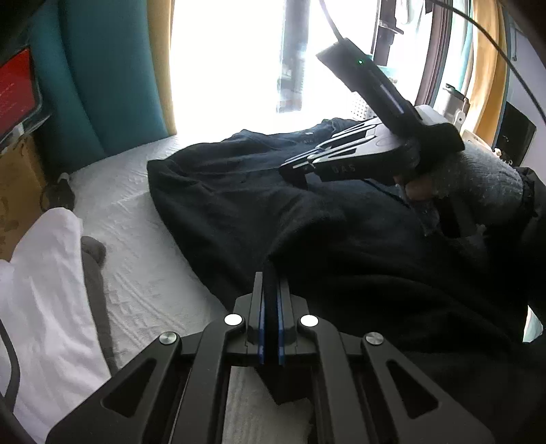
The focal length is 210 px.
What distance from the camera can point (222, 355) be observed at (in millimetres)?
59

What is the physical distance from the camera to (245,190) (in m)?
0.206

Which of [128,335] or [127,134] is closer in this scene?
[128,335]

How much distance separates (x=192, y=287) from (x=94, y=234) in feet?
0.472

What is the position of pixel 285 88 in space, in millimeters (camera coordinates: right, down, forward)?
(40, -367, 474)

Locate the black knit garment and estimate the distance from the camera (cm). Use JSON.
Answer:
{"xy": [238, 191], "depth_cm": 20.7}

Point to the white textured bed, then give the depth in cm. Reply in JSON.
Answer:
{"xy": [137, 239], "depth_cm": 17.9}

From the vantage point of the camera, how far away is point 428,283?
14.2cm

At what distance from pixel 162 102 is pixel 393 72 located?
47.6 cm

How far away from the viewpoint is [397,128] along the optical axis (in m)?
0.111

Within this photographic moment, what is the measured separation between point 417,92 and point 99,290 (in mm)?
1486

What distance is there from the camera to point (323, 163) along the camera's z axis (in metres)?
0.150

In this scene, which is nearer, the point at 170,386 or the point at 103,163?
the point at 170,386

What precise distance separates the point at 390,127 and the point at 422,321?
14.4 cm

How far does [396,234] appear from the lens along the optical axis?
0.610ft

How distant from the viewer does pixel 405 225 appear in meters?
0.195

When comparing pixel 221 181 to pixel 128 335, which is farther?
pixel 221 181

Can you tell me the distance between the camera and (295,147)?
0.969ft

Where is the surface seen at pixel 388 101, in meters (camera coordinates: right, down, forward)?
(0.076, -0.081, 0.102)
